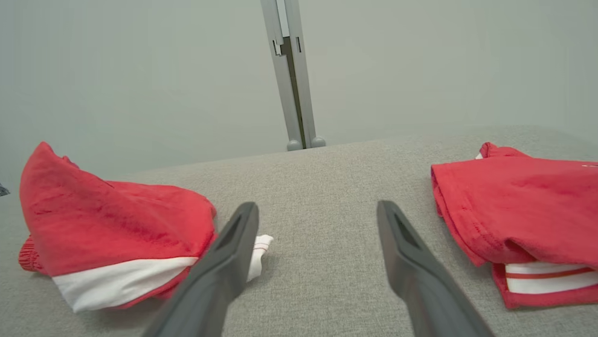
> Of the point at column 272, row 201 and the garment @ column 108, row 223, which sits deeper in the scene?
The point at column 272, row 201
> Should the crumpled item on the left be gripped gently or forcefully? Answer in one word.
Gently
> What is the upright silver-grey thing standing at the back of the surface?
A metal post or frame
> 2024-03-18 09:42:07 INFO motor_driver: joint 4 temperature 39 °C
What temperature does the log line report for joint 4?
39 °C
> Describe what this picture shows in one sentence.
Two crumpled red and white pieces of clothing lie on a grey surface, with two dark gripper fingers between them and a pale wall behind.
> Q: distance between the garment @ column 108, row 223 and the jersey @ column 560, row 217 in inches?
13.7 inches
